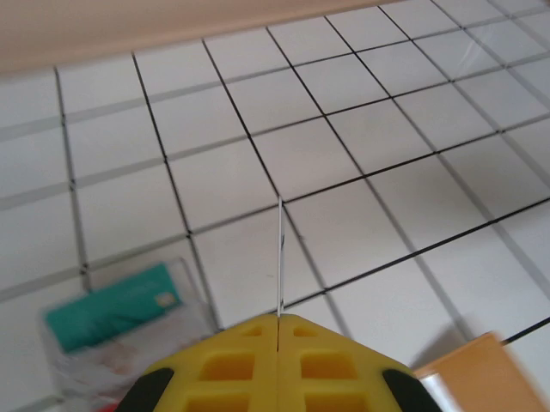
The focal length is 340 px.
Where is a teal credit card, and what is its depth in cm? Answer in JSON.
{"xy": [88, 321], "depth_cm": 23.2}
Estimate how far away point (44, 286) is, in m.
0.300
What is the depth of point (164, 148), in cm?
38.6
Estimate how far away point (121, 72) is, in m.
0.449
